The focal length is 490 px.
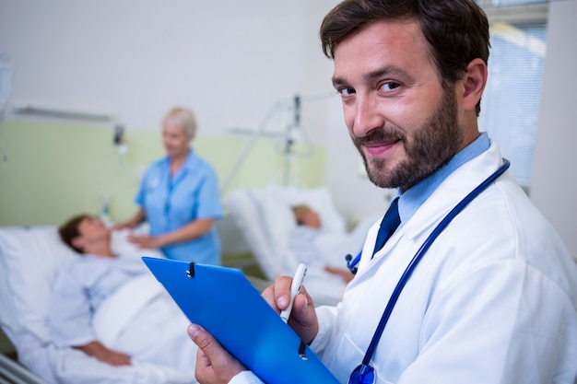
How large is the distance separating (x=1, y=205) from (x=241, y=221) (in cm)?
124

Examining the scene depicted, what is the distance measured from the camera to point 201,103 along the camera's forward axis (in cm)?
324

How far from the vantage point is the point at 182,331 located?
1793 millimetres

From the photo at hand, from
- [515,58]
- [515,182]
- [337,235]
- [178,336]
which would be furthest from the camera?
[337,235]

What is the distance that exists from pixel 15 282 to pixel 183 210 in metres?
0.80

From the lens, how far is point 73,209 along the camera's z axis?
2.66m

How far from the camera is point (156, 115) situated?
9.78ft

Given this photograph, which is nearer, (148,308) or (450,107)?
(450,107)

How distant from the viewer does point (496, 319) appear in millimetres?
595

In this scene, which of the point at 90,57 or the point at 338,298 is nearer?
the point at 338,298

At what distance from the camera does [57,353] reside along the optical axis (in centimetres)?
176

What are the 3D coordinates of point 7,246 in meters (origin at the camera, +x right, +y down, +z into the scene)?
(-1.21, 0.23, 2.11)

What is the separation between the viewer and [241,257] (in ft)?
11.3

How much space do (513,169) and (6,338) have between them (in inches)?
88.9

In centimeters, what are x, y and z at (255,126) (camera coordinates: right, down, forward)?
(-24, -48, 357)

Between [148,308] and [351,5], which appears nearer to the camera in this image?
[351,5]

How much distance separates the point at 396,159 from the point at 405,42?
0.63 ft

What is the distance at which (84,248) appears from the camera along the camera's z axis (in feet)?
7.32

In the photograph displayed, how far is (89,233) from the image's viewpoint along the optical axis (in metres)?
2.24

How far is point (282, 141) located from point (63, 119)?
1608 mm

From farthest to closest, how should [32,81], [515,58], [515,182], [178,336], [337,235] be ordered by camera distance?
[337,235] → [32,81] → [178,336] → [515,58] → [515,182]

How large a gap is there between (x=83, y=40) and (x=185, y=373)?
1.86 metres

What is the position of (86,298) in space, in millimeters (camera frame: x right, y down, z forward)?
(-812, 429, 1970)
